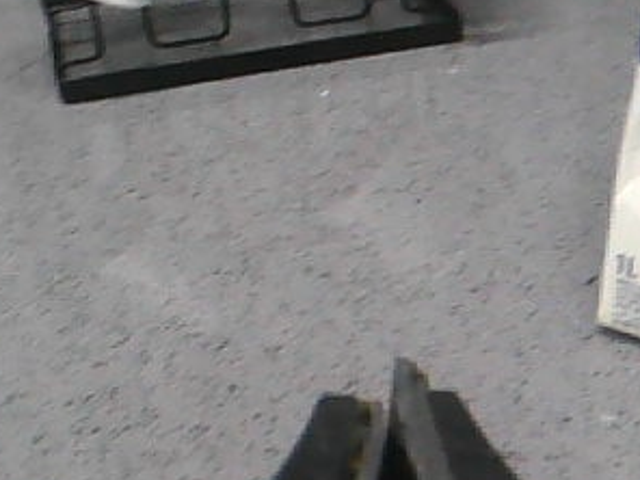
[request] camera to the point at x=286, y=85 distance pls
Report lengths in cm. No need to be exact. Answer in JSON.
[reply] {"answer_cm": 57}
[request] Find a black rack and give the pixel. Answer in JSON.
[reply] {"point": [245, 18]}
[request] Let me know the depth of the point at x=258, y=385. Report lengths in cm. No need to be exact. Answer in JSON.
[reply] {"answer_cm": 38}
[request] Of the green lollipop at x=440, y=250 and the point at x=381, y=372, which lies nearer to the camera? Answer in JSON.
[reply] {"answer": null}
